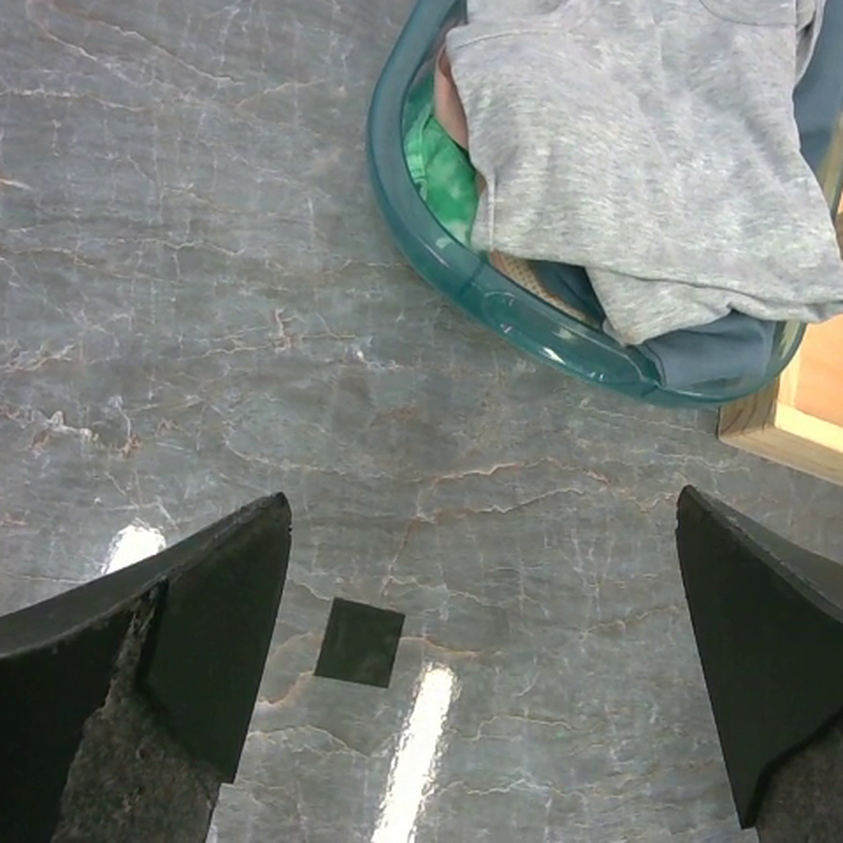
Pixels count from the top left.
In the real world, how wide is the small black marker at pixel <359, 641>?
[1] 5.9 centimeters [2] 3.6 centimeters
2

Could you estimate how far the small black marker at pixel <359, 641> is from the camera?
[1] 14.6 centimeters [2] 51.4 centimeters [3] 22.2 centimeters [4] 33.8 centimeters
4

